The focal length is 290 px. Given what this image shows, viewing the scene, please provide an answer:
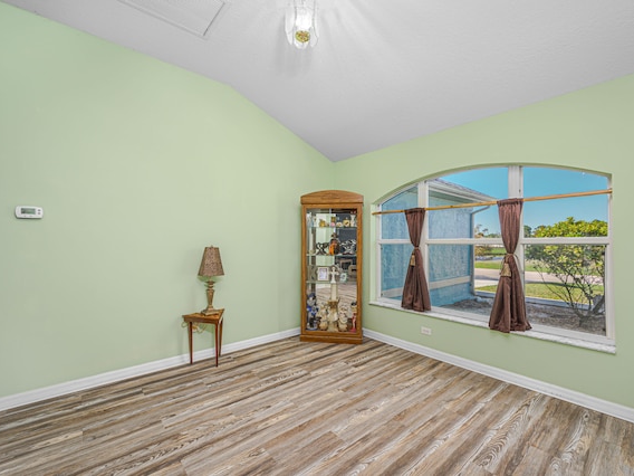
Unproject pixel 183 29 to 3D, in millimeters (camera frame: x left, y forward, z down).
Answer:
(1214, 2737, -1911)

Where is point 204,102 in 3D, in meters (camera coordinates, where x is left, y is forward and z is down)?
(1.29, 3.45, -1.57)

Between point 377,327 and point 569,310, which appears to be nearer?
point 569,310

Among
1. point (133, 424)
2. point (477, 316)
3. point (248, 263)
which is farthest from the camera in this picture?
point (248, 263)

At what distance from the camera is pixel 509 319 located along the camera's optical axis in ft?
8.78

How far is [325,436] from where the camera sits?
2054 mm

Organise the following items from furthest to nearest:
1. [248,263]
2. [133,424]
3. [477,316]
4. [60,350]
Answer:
[248,263], [477,316], [60,350], [133,424]

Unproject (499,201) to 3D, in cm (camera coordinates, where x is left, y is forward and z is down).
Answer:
(-183, 284, -36)

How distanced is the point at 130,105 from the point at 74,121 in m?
0.50

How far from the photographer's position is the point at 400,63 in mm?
2588

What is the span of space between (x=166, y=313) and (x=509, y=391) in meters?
3.45

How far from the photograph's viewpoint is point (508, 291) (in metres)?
2.71

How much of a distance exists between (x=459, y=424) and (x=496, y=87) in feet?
9.23

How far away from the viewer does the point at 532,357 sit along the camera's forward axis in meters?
2.59

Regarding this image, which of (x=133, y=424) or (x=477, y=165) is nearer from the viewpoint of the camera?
(x=133, y=424)

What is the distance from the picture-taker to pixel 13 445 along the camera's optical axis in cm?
207

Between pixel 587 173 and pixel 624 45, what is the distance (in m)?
0.96

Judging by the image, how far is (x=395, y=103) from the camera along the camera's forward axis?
3.08 m

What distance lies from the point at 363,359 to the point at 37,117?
12.7 ft

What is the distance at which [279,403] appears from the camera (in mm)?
2466

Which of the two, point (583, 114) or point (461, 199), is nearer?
point (583, 114)

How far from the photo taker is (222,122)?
11.7 feet

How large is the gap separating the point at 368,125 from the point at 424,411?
10.0 ft
